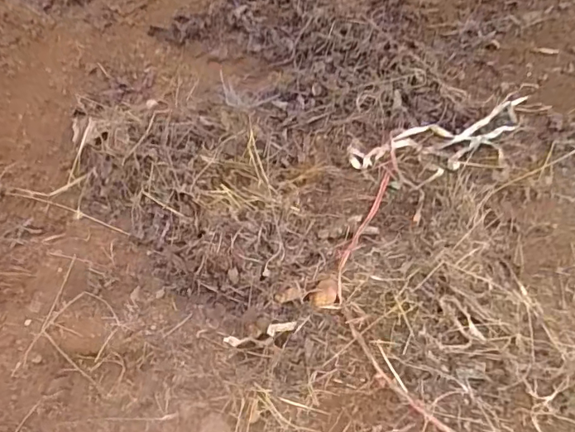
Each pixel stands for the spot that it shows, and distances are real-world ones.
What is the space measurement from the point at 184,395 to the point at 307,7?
1036 mm

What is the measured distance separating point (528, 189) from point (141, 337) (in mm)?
910

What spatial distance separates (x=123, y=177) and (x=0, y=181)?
0.825 feet

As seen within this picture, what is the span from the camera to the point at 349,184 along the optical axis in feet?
3.716

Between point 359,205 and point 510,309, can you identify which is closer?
point 510,309

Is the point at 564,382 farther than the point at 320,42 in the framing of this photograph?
No

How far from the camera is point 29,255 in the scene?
963mm

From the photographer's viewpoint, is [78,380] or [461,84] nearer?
[78,380]

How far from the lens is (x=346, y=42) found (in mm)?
1285

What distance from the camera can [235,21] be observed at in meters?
1.305

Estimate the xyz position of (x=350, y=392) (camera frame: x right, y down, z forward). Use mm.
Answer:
(111, 311, 863)

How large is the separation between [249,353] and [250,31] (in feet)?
2.767

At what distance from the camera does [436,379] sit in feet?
2.909

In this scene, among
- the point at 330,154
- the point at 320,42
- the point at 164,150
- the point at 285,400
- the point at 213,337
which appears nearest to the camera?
the point at 285,400

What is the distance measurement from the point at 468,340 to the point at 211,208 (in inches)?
22.40

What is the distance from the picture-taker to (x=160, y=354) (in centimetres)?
88.7

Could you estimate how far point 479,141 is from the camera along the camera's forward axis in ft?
3.931

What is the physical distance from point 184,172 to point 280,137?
24.6 centimetres

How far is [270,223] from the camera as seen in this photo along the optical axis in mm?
998

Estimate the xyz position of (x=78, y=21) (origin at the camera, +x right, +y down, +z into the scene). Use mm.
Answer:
(-545, -507, 1281)

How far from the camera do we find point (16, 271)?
3.090ft

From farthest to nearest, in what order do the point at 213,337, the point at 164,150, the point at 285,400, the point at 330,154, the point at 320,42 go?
1. the point at 320,42
2. the point at 330,154
3. the point at 164,150
4. the point at 213,337
5. the point at 285,400

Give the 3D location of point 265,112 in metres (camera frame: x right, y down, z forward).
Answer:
(-0.054, -0.249, 1.177)
